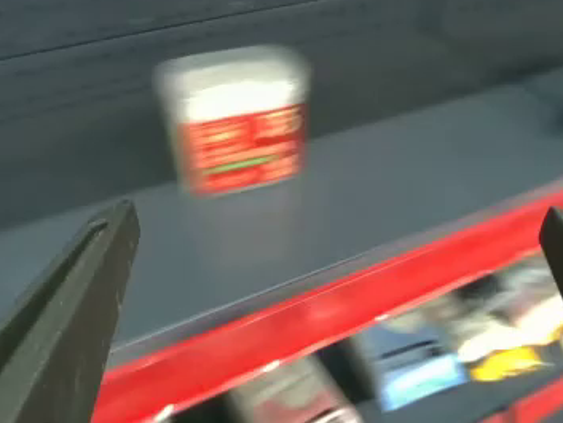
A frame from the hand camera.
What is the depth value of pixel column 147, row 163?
44.8 cm

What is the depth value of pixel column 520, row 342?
73.0 cm

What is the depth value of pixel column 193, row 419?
69.8 cm

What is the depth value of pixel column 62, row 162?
47.0 cm

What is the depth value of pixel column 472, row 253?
36.7 cm

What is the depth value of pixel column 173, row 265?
34.7 cm

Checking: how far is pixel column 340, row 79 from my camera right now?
53.4 cm

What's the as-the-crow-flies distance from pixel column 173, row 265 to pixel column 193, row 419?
43.1 cm

